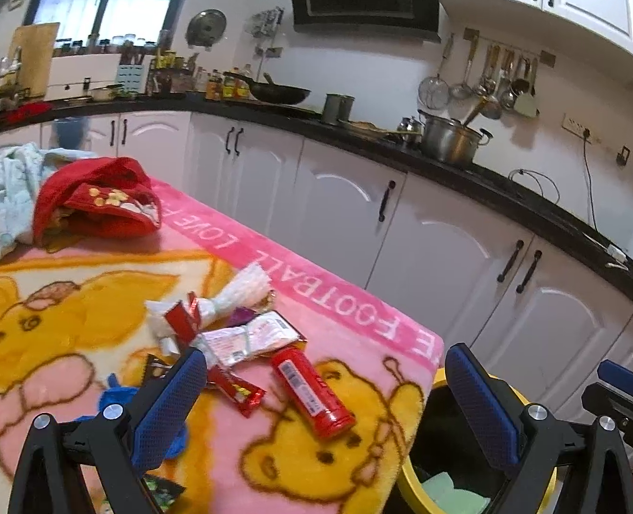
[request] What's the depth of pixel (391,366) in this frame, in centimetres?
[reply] Around 30.0 centimetres.
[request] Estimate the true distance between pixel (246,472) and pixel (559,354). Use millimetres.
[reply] Around 849 millimetres.
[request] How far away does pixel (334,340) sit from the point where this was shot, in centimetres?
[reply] Around 32.1 centimetres.
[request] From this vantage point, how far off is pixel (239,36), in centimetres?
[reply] Around 171.6 centimetres.
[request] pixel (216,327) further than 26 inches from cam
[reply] No.
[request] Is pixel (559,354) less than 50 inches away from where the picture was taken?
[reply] Yes.
